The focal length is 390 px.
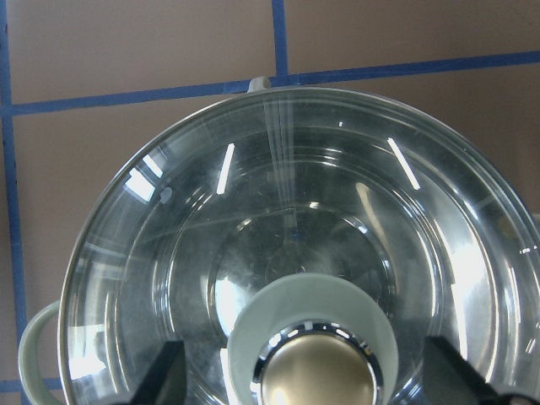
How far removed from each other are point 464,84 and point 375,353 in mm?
257

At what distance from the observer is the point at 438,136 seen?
7.44 inches

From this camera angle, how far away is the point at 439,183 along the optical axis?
20.1 cm

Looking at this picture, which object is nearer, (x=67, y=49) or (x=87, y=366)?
(x=87, y=366)

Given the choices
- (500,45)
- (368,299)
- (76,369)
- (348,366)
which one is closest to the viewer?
(348,366)

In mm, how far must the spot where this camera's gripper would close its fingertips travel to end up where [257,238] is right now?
105

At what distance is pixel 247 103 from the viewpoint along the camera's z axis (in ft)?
0.645

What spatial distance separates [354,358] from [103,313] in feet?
0.456

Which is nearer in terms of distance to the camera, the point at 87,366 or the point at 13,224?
the point at 87,366

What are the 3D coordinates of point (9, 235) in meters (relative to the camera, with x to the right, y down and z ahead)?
(-0.230, 0.031, 0.336)

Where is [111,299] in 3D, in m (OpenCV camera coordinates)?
(-0.088, 0.053, 0.209)

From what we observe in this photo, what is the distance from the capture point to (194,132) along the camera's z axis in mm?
201

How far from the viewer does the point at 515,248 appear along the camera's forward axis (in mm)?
188

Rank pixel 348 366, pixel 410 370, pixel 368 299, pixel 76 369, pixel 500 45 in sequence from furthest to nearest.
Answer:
1. pixel 500 45
2. pixel 410 370
3. pixel 76 369
4. pixel 368 299
5. pixel 348 366

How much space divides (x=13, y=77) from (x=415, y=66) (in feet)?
1.134

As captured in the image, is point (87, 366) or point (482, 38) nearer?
point (87, 366)

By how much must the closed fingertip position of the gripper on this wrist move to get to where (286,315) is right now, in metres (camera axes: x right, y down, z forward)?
(-0.006, -0.015, -0.007)

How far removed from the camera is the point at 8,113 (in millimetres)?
339

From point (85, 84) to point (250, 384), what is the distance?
0.299 m

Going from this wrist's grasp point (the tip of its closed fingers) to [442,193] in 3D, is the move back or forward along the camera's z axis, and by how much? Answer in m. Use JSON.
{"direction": "forward", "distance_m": 0.043}

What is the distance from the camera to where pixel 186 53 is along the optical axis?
0.332 meters

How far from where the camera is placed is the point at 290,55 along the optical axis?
32.8cm

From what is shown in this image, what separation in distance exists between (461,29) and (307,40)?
5.03 inches

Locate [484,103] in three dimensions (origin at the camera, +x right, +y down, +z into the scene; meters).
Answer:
(0.172, -0.079, 0.319)

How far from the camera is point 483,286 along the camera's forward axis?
0.203m

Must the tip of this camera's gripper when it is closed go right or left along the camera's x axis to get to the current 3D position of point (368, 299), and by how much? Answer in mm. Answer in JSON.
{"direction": "right", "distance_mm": 27}
